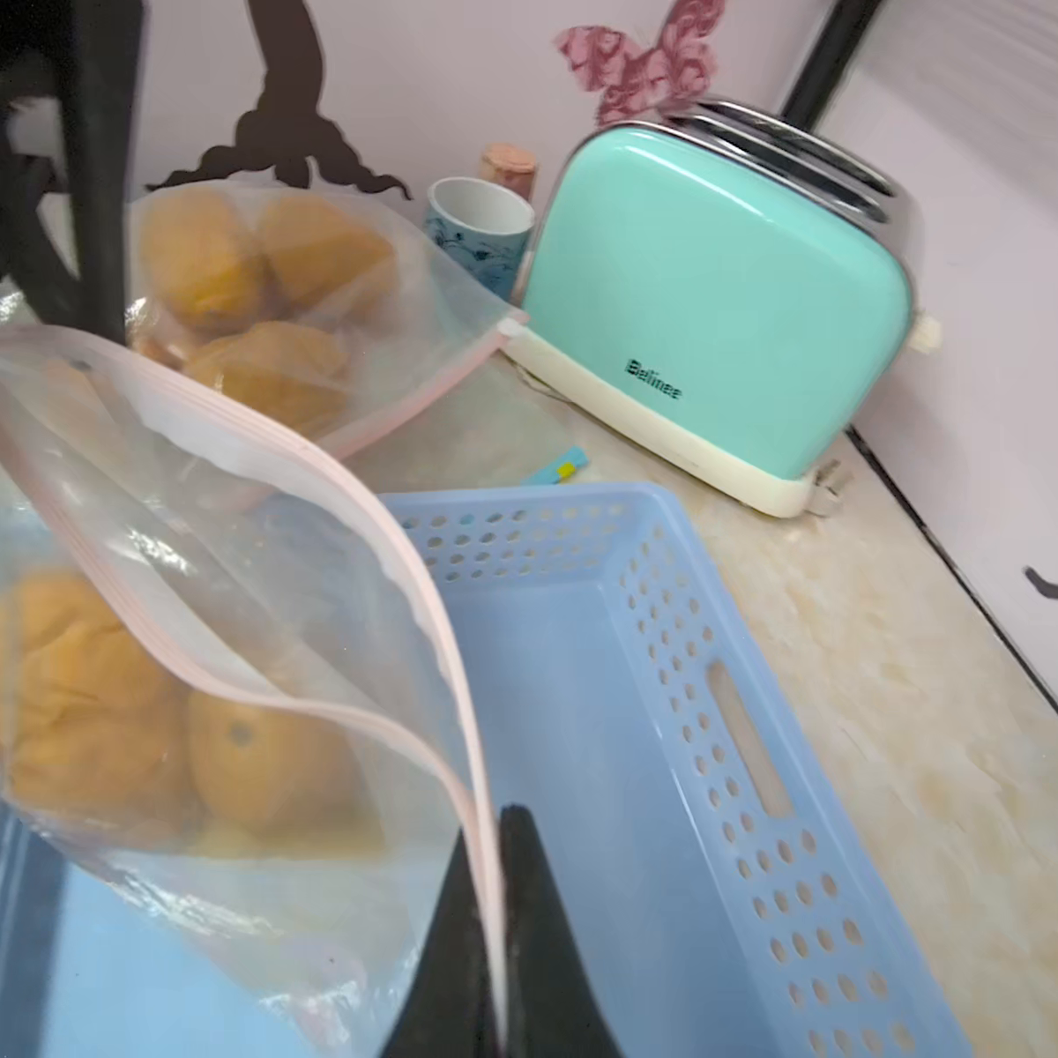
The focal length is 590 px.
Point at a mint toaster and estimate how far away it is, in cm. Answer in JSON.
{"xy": [717, 288], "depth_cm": 38.1}
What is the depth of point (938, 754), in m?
0.363
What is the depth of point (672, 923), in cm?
27.0
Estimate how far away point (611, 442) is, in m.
0.471
